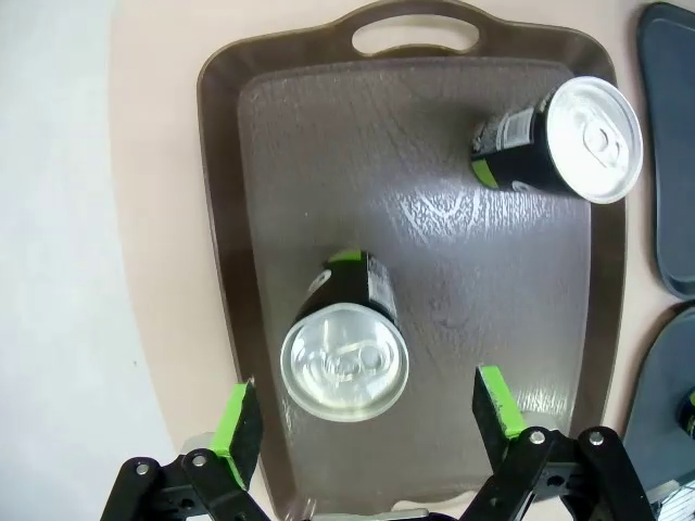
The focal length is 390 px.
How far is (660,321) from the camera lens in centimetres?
27.4

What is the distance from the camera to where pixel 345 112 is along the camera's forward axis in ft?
0.81

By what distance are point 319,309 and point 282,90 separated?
0.550 ft

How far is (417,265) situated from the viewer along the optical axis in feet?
0.87

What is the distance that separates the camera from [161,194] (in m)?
0.26

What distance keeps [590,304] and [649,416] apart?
0.17m

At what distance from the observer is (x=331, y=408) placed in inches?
6.25

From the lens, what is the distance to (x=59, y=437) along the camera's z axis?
13.08 inches

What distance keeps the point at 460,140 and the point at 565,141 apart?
0.393 feet

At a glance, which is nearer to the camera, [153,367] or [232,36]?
[232,36]

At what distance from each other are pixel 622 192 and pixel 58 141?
388mm

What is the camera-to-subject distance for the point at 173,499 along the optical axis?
0.09 m

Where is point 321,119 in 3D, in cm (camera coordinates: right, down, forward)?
(-1.7, -9.6, 24.9)

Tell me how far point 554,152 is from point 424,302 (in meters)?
0.16

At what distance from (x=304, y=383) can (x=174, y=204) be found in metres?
0.18

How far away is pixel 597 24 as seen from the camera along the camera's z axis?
0.736 feet

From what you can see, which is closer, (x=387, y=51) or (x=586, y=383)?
(x=387, y=51)

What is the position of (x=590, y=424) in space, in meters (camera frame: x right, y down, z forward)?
(0.212, 0.139, 0.279)

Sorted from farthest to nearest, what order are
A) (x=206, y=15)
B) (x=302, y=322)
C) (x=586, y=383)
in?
(x=586, y=383), (x=206, y=15), (x=302, y=322)

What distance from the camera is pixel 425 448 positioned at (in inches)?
11.82

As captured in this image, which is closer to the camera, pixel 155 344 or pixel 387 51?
pixel 387 51

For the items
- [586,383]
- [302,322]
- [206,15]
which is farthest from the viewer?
[586,383]

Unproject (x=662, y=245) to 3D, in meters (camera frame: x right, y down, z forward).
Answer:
(0.267, -0.017, 0.258)
